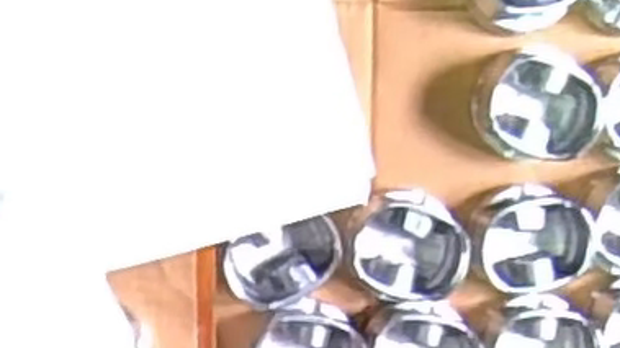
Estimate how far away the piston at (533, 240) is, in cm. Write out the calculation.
Edges: (476, 243), (591, 243)
Real size ≈ 7.8 cm
Size in the image = 591 − 476 = 115 px
Focal length ≈ 1060 px
Depth = focal length × real size ÷ size in the image = 1060 × 7.8 ÷ 115 = 71.9 cm
